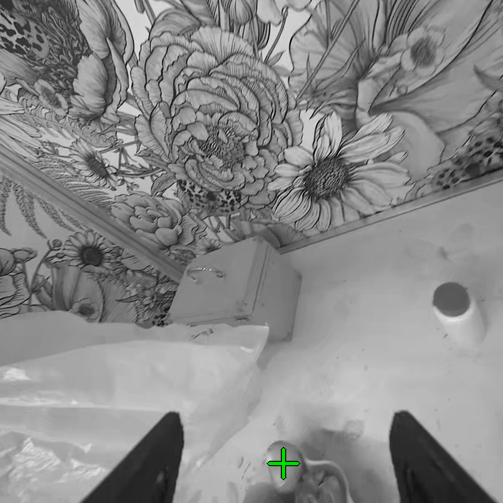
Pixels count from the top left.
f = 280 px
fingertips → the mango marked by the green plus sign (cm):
35.4
